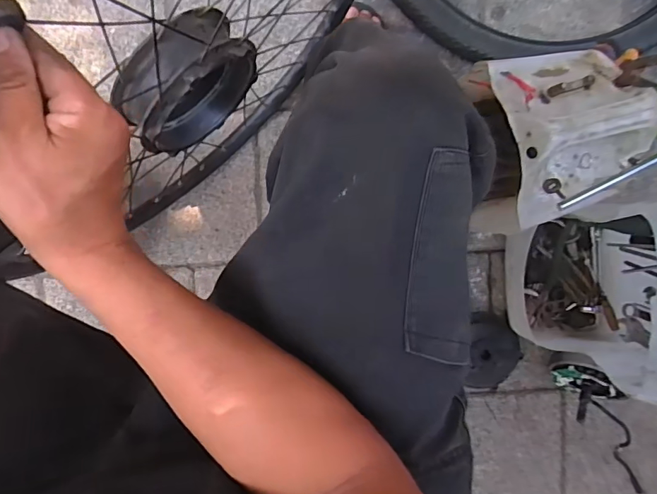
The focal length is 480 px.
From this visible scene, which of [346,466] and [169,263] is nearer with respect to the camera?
[346,466]

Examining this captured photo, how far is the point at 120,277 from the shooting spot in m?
0.29

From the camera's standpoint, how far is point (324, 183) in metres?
0.29

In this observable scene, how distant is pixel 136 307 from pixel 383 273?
15.3 centimetres

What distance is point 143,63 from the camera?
1.403 feet

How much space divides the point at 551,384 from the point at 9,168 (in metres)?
0.85

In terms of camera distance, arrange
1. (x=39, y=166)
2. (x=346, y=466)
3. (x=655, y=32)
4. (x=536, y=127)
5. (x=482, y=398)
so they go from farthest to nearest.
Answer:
(x=482, y=398)
(x=655, y=32)
(x=536, y=127)
(x=346, y=466)
(x=39, y=166)

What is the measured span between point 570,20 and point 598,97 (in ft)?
1.15

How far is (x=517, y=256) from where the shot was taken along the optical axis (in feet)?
2.41

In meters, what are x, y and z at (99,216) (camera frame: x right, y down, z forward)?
(-0.136, -0.018, 0.280)

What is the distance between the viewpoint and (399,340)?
31.7 centimetres

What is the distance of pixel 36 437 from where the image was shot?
0.36 meters

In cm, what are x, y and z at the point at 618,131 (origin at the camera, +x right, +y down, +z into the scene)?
(28.4, -11.4, 47.1)

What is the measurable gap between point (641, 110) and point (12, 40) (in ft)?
1.69

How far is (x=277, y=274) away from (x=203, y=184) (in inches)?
19.68

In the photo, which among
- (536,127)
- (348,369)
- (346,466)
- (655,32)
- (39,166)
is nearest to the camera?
(39,166)

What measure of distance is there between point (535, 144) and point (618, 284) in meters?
0.37

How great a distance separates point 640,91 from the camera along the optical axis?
0.47m

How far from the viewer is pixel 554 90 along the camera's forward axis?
521 mm

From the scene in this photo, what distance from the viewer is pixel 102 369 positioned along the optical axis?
0.42 meters

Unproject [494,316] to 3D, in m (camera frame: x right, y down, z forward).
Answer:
(0.282, 0.117, 0.827)

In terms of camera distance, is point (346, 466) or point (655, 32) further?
point (655, 32)

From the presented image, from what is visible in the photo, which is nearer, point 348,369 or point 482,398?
point 348,369
